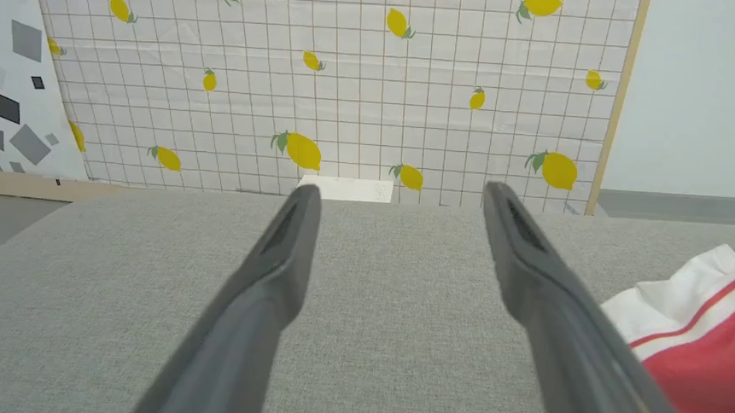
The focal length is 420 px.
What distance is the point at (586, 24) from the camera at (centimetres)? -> Its depth is about 76.8 centimetres.
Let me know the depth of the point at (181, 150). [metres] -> 1.017 metres or so.
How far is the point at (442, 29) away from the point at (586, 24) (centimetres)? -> Around 28.3 centimetres.
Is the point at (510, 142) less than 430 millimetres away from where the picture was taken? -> No.
